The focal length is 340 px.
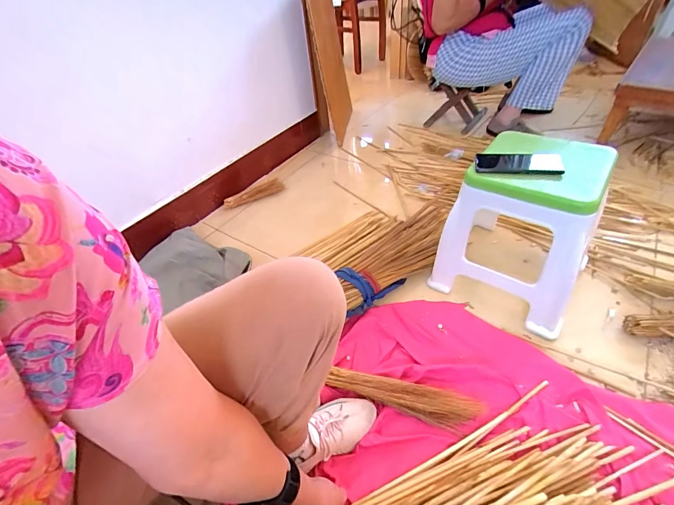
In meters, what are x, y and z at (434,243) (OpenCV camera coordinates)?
(0.276, -0.025, 0.962)

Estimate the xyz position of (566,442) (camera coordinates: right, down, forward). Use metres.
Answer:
(0.408, 0.338, 0.608)

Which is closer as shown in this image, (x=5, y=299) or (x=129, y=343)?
(x=5, y=299)

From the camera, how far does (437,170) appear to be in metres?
1.358

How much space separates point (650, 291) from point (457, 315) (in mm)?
463

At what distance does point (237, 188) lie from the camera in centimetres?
136.4

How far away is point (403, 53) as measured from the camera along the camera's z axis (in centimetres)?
209.0

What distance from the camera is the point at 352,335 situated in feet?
2.698

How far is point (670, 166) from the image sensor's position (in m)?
1.211

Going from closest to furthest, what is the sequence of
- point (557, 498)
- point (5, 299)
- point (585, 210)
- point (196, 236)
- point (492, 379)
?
point (5, 299) < point (557, 498) < point (585, 210) < point (492, 379) < point (196, 236)

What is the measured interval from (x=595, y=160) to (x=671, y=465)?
22.02 inches

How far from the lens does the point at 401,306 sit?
2.911 ft

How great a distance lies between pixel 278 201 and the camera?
1327mm

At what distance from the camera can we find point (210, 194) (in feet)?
4.207

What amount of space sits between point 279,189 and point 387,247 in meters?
0.578

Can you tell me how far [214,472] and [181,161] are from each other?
1061 mm

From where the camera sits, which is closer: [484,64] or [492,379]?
[492,379]

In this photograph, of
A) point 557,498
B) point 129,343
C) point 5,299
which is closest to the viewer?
point 5,299

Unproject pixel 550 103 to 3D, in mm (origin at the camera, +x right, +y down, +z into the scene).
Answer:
(886, -617, 1416)

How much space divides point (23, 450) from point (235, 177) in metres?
1.261

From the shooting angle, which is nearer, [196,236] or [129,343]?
[129,343]

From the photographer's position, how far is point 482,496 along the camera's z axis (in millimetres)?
553

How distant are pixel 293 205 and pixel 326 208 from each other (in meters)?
0.137
